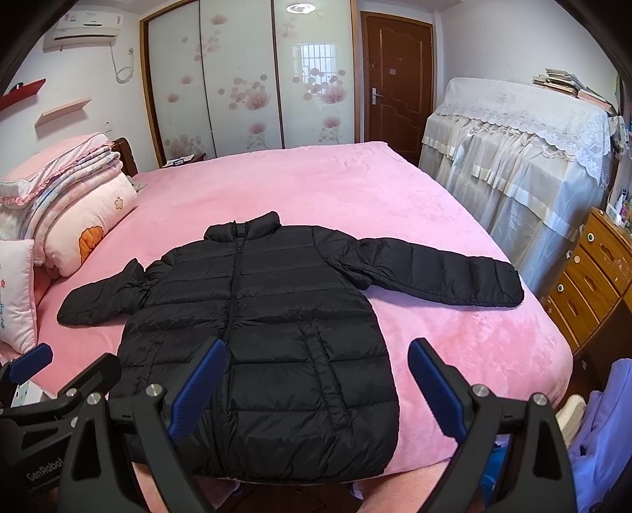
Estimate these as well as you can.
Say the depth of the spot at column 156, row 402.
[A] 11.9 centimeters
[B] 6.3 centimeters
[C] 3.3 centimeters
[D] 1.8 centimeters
[B]
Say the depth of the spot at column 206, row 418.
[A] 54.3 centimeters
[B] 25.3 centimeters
[B]
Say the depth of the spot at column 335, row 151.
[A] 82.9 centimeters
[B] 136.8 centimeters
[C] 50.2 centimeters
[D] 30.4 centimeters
[B]
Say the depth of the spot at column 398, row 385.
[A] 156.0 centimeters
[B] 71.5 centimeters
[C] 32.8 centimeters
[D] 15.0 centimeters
[C]
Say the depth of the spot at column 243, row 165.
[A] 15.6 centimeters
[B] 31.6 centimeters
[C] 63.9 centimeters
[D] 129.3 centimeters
[D]
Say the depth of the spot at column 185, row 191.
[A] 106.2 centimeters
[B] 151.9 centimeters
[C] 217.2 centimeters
[A]
